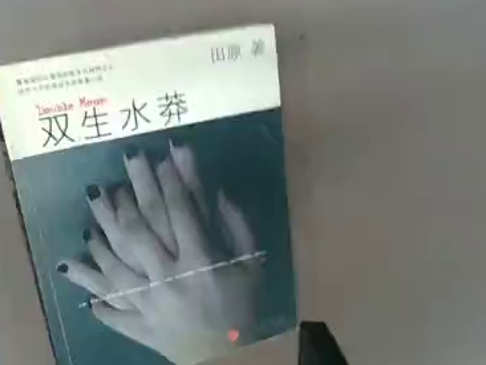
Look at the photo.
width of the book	163 mm.
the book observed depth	302 mm.
